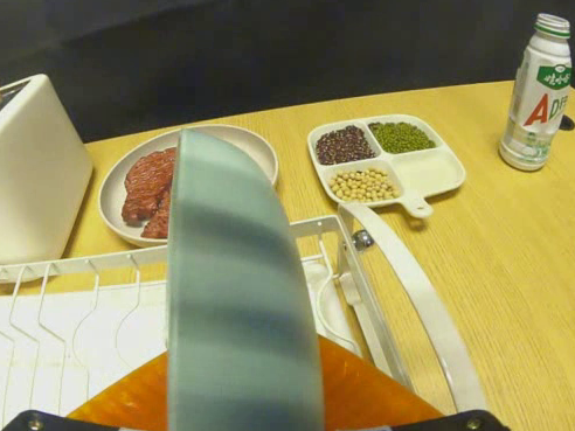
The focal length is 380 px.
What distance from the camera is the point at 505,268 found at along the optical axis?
29.6 cm

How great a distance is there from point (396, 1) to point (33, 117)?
60.4cm

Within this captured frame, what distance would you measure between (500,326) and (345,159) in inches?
10.01

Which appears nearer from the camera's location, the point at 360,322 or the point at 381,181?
the point at 360,322

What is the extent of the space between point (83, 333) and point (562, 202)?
48.9 centimetres

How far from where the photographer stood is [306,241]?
334 mm

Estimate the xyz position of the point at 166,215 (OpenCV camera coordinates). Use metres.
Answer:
(-0.115, 0.001, 0.352)

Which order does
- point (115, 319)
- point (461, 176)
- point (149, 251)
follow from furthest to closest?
1. point (461, 176)
2. point (115, 319)
3. point (149, 251)

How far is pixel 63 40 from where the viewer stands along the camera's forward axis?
47.4cm

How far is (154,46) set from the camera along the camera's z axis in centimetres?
52.6

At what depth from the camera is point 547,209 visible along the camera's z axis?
1.109ft

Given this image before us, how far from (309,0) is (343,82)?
0.592 feet

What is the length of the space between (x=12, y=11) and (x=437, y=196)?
0.69 meters

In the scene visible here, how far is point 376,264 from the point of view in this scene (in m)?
0.32

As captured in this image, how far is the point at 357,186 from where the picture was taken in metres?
0.38

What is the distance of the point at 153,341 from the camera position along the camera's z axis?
269 mm

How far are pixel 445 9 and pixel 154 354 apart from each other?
0.76 m

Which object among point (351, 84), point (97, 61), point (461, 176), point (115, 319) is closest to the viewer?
point (115, 319)

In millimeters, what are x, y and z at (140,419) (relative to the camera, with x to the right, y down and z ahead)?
(-36, 61, 80)

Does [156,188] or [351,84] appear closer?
[156,188]

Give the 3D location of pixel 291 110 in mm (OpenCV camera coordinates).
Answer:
(7, -176, 542)

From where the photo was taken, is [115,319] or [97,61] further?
[97,61]

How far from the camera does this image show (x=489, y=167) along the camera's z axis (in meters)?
0.40
